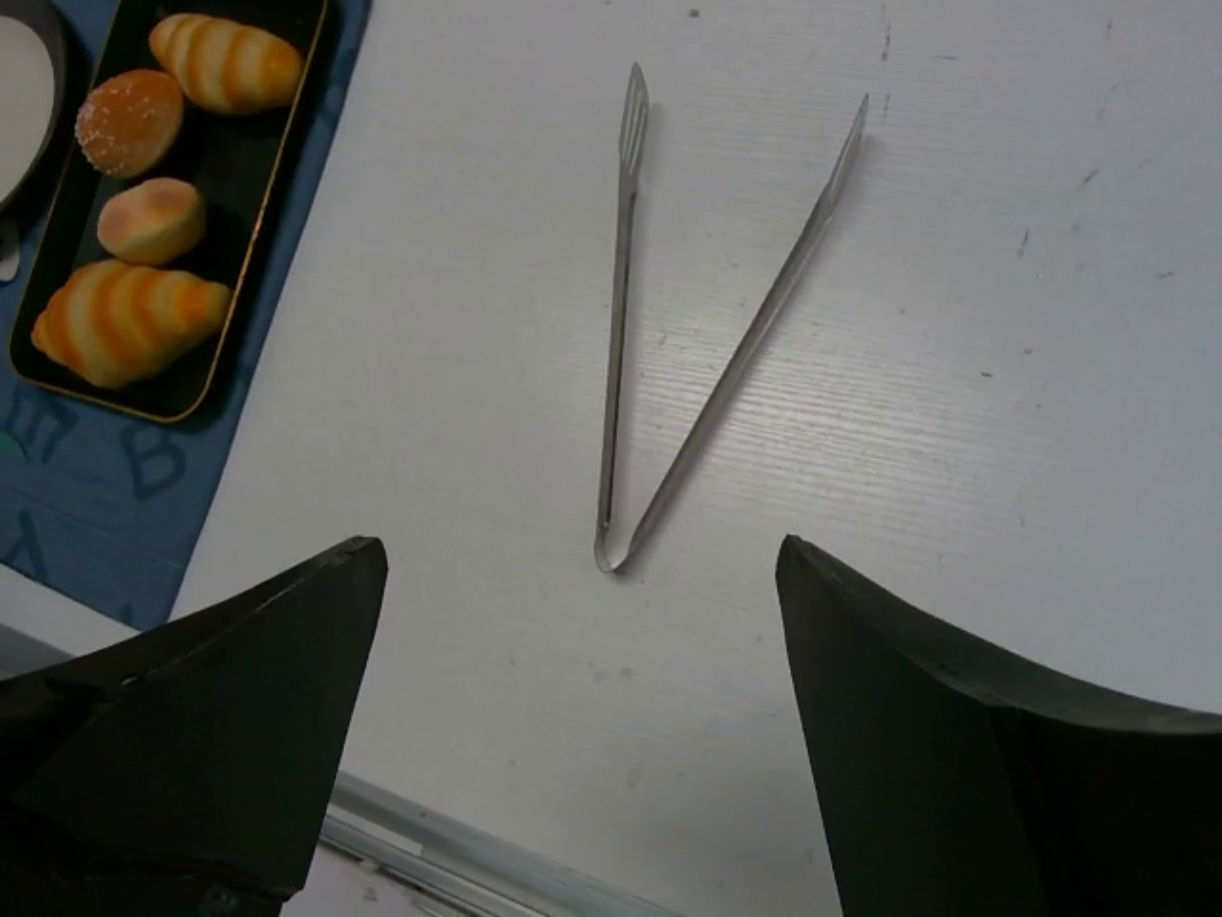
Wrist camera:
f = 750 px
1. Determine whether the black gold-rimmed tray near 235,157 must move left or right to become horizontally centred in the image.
right
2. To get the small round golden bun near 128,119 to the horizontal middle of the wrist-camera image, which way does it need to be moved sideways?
right
